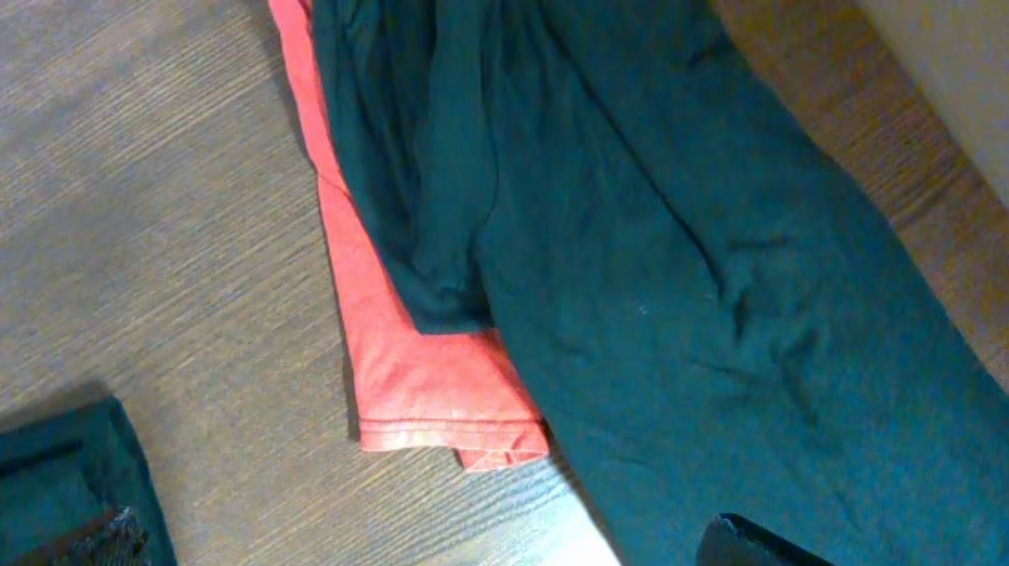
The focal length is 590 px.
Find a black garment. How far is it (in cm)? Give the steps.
Location: (663, 273)
Edge pixels: (546, 419), (846, 173)
Size in the image = sqrt((846 - 546)**2 + (419 - 173)**2) = 388 px
Actual size ~ 20.1 cm
Distance from the camera = focal length * actual size / size in the image = 590 * 20.1 / 388 = 30.6 cm
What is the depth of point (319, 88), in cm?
30.9
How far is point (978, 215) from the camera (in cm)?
33.6
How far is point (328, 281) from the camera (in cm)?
31.3
